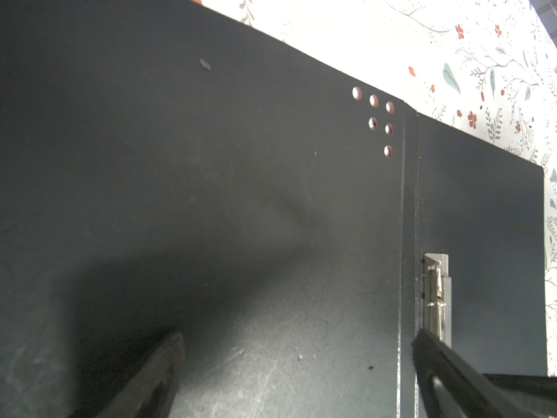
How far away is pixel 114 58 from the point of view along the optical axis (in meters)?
0.105

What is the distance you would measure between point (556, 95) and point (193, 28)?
1.781ft

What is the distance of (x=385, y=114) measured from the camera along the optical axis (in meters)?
0.168

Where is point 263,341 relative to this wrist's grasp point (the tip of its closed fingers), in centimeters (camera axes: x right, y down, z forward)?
(-1.5, 1.3, 2.8)

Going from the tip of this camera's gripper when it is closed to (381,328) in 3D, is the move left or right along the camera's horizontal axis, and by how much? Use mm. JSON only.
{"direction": "right", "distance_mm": 62}

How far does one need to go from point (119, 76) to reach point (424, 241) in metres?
0.210

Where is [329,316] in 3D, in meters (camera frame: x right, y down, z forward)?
(0.031, 0.060, 0.138)

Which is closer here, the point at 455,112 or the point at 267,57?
the point at 267,57

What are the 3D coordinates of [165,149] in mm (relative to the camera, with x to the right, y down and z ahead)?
(-50, -25, 110)

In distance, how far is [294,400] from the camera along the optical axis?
126 mm

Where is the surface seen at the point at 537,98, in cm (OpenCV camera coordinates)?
(37.3, -14.9, 30.3)

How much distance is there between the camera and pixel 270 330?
12.4 centimetres

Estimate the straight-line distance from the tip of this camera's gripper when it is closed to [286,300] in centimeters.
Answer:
3.4

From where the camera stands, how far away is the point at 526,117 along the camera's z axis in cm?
28.1

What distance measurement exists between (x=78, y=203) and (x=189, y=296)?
5.5 centimetres

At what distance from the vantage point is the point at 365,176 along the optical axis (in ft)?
0.508

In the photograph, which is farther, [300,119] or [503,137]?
[503,137]

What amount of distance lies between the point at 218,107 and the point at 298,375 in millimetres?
139

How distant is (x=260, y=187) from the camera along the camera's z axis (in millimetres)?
126

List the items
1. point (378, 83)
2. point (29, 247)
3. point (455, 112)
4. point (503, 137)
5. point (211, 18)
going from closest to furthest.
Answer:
point (29, 247)
point (211, 18)
point (378, 83)
point (455, 112)
point (503, 137)

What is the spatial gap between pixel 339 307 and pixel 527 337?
0.890 ft

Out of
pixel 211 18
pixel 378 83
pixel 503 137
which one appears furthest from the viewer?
pixel 503 137

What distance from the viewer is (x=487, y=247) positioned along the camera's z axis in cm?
21.1

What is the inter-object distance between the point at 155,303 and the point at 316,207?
0.297 feet

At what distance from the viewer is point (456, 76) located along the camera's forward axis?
0.219 metres

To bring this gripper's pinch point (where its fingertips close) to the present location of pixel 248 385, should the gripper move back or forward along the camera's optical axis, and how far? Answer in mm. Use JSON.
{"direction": "forward", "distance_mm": 23}

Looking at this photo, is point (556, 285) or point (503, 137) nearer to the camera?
point (503, 137)
